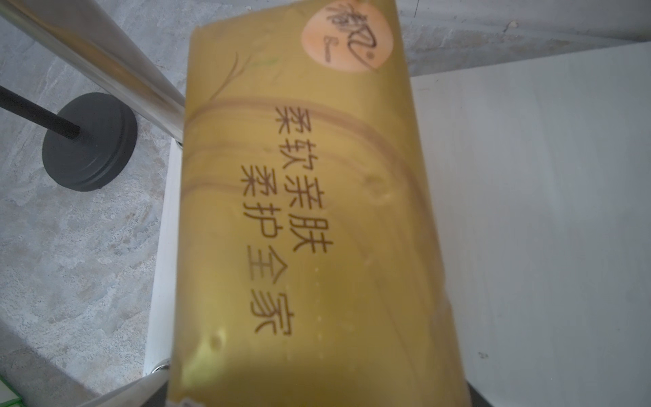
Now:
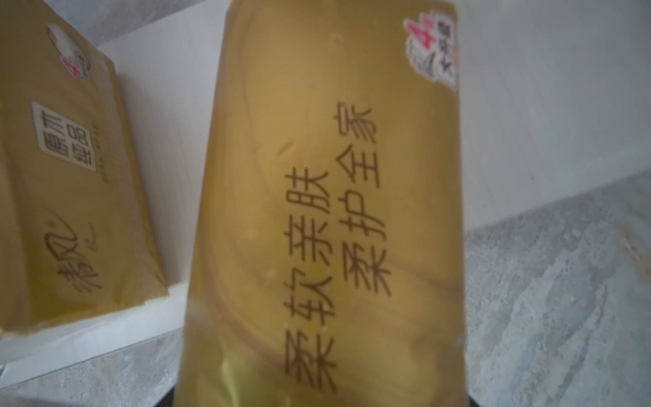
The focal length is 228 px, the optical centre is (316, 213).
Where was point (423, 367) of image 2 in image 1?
moved
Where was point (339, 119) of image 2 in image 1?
moved
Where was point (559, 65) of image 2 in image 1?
out of view
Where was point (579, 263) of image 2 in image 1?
out of view
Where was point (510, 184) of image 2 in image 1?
out of view
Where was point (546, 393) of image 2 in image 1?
out of view
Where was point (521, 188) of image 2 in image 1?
out of view
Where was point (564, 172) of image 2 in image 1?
out of view
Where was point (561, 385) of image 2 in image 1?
out of view
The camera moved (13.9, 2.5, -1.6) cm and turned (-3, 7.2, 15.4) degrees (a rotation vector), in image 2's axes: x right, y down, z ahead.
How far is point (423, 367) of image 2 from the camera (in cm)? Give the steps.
In image 1: it moved, so can't triangulate
Depth ≈ 5.1 cm
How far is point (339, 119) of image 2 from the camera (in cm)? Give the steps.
In image 1: it moved, so can't triangulate
Depth ≈ 5.9 cm
